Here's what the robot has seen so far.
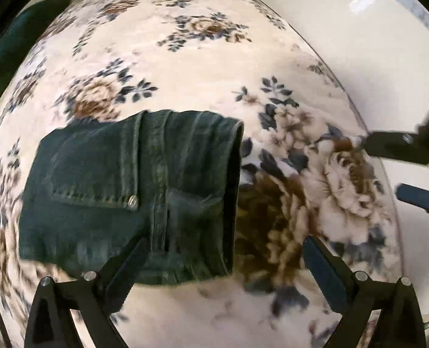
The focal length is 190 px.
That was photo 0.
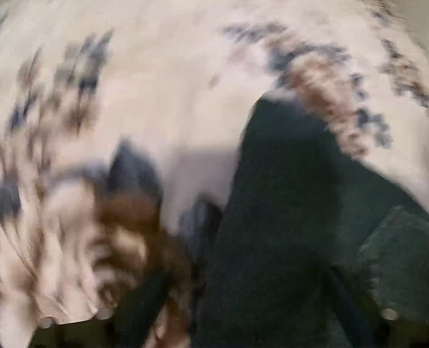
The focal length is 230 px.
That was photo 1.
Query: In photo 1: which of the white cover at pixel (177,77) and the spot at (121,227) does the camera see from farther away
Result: the white cover at pixel (177,77)
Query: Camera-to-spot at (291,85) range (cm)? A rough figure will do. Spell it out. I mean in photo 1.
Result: twenty centimetres
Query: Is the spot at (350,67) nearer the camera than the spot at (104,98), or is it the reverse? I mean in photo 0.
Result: the spot at (104,98)
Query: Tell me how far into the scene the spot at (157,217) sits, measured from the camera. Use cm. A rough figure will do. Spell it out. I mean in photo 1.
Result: fifteen centimetres
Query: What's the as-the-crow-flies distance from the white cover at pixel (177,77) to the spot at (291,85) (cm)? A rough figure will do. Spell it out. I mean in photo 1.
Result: eleven centimetres
